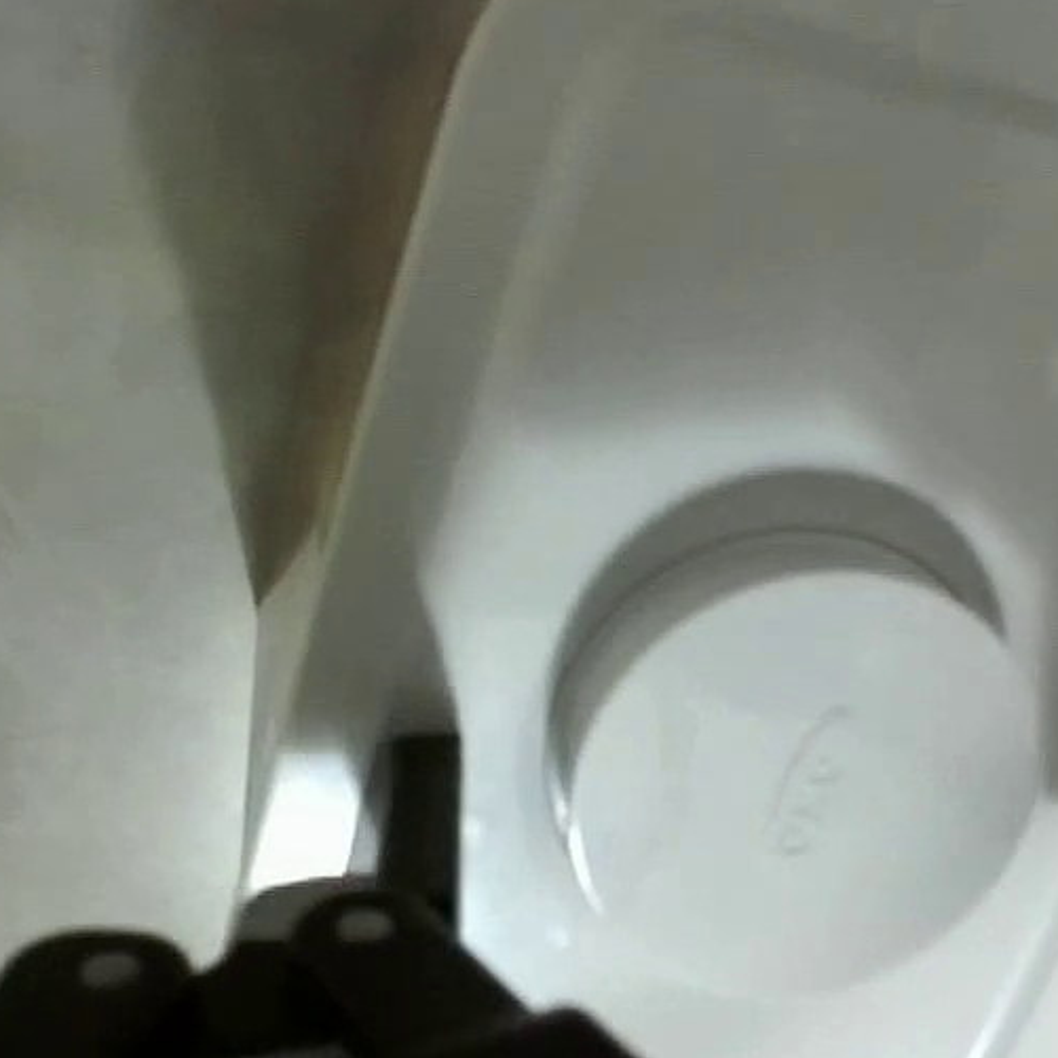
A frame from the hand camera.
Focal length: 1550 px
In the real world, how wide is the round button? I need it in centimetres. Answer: Around 4.9 centimetres
